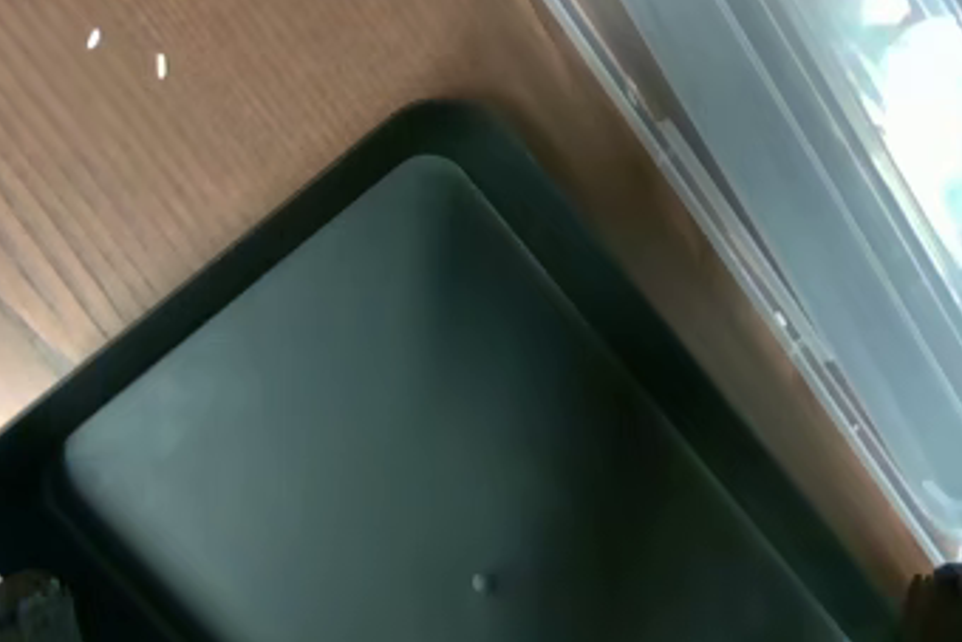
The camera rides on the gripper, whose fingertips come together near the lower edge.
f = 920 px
Identify whether the black tray located at 445,558 is left or right of the gripper in the image.
left
What is the distance between the camera and the black tray located at 445,558? Report lengths in centimetres. A rough figure will do.
about 30 cm
